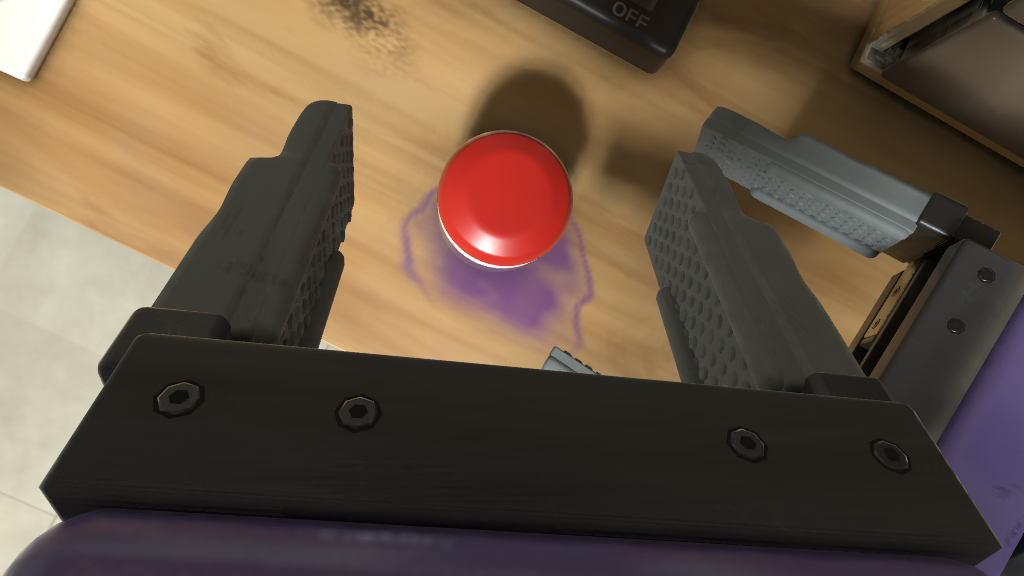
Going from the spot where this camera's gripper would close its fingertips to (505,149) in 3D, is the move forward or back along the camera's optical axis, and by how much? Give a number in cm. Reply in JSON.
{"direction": "forward", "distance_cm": 10.7}

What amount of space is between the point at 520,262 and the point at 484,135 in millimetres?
59

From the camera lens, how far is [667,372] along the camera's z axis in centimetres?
32.7

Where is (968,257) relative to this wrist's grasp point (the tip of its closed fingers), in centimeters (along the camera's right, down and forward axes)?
(13.4, 2.0, 2.1)

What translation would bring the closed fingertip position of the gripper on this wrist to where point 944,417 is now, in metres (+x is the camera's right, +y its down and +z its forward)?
(0.121, 0.065, 0.013)

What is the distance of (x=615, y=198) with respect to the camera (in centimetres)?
32.7

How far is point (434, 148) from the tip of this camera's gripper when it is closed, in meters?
0.176

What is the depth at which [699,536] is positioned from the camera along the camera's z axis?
0.192 ft

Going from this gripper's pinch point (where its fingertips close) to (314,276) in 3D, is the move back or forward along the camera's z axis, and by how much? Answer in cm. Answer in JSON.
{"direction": "back", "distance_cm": 3.6}

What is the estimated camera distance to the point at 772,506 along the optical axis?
0.061 metres

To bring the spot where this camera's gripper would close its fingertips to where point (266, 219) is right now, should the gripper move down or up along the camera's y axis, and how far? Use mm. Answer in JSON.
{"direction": "down", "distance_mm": 17}

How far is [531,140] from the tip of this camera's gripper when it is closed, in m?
0.118

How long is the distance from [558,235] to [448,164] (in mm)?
59

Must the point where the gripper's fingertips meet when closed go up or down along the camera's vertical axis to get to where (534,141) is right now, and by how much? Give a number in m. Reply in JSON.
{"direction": "up", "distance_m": 0.037}

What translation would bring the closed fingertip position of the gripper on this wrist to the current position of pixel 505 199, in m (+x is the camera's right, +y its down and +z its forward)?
(-0.003, -0.010, 0.106)

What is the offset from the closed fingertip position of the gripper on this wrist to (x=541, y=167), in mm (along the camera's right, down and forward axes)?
(13, -25, 108)

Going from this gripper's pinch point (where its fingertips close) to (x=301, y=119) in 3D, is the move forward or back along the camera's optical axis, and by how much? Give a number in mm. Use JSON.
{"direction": "back", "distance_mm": 24}

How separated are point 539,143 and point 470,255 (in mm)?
59

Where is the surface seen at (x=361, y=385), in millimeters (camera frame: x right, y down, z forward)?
(-16, 11, 64)

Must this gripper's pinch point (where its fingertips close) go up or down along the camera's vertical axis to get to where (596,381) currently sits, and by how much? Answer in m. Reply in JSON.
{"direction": "down", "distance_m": 0.040}
